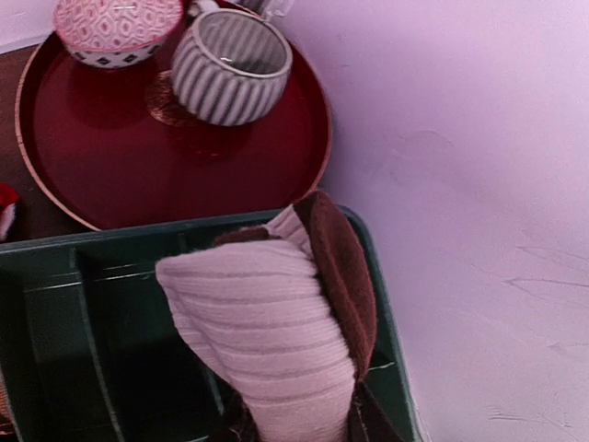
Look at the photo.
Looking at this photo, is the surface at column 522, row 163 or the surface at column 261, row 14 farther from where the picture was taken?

surface at column 261, row 14

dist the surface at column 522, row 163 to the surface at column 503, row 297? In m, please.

0.116

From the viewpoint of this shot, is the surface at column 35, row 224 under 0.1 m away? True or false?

false

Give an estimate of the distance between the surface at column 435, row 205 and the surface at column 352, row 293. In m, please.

0.222

